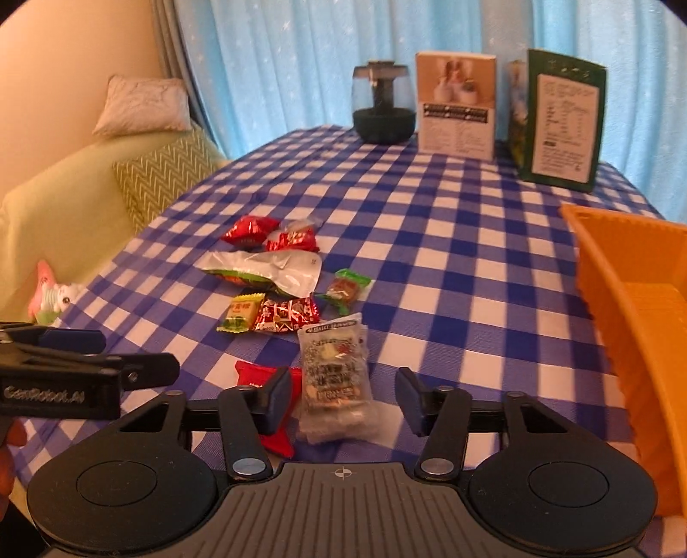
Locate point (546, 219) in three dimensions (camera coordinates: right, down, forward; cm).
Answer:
(24.1, -9.2, 31.6)

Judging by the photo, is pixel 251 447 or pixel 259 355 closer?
pixel 251 447

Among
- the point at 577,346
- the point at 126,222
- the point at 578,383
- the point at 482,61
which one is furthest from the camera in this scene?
the point at 126,222

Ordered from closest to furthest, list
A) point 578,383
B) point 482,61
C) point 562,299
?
point 578,383 < point 562,299 < point 482,61

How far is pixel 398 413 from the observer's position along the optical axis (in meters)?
0.182

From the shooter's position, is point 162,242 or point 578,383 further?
point 162,242

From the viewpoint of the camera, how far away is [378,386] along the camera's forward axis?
19.8 cm

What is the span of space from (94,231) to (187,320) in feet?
3.695

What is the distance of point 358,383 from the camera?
0.178 m

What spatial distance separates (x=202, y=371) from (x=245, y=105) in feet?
4.123

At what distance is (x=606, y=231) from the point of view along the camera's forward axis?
21.2cm

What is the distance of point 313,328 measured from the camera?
0.219m

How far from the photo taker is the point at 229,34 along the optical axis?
881 mm

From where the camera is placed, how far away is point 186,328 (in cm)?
25.7

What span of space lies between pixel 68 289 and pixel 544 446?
4.088ft

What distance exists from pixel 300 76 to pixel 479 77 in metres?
0.709

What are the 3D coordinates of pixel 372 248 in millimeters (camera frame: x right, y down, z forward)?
(30, -47, 309)

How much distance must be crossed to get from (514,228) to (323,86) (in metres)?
0.859

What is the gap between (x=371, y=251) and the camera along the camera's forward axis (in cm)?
30.6

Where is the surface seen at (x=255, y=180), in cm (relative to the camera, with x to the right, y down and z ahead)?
(-13.8, -18.7, 48.0)

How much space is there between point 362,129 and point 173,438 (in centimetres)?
62.0

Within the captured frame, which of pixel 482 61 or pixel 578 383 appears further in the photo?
pixel 482 61

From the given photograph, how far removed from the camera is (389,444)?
16.8 centimetres
